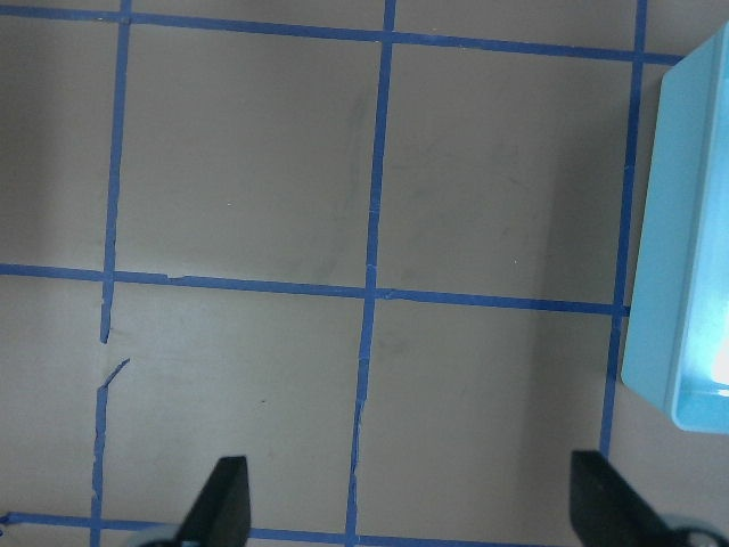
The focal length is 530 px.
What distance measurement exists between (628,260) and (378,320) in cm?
24.5

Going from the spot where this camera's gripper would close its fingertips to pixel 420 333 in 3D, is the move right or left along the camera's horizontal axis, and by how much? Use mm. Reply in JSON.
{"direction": "right", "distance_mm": 40}

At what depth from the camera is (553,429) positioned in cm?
51.2

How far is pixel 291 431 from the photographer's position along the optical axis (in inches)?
20.01

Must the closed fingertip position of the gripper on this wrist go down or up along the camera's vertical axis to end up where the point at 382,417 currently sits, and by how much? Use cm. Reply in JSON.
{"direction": "down", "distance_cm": 8.1}

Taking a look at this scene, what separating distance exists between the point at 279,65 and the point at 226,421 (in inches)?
13.36

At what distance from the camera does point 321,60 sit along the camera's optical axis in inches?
19.41

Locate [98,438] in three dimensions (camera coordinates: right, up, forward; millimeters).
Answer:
(-257, -158, 507)

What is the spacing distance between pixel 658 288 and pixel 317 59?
36.8cm

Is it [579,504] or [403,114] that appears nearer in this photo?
[579,504]

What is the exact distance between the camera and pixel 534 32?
0.49m

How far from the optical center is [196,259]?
50.0 centimetres

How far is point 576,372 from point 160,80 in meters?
0.48

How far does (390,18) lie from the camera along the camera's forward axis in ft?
1.61

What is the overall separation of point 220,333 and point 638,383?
38.6 cm

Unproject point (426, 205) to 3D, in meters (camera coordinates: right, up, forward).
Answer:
(0.056, 0.064, 0.500)

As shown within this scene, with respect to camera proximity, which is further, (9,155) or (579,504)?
(9,155)

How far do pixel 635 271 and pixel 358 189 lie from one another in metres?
0.28

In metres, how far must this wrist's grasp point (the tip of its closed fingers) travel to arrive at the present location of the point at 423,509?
0.40

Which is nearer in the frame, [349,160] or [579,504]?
[579,504]

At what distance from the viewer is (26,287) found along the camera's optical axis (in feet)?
1.64

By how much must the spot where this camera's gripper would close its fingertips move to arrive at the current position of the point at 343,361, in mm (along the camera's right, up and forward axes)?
(-34, -27, 346)

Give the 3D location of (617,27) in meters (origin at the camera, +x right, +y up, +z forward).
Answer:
(0.236, 0.231, 0.495)

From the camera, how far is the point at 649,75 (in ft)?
1.63

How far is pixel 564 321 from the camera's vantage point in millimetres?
507
